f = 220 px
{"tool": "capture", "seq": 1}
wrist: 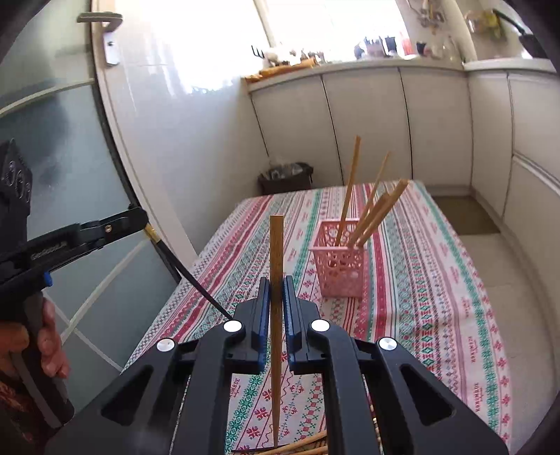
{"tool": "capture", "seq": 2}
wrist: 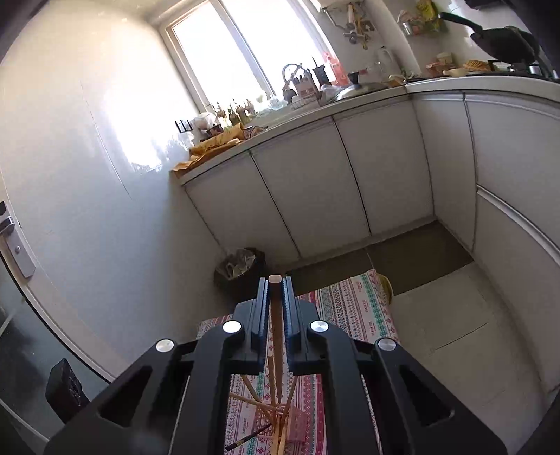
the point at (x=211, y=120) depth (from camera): 136.3 centimeters
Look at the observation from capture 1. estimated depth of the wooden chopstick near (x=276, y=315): 10.6 centimeters
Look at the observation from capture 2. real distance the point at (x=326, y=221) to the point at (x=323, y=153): 33.6 centimeters
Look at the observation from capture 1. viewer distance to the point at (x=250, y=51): 102.2 centimeters
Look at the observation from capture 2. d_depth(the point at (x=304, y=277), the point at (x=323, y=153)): 27.6 centimeters
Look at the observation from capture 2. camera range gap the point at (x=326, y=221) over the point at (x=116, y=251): 49.9 centimeters
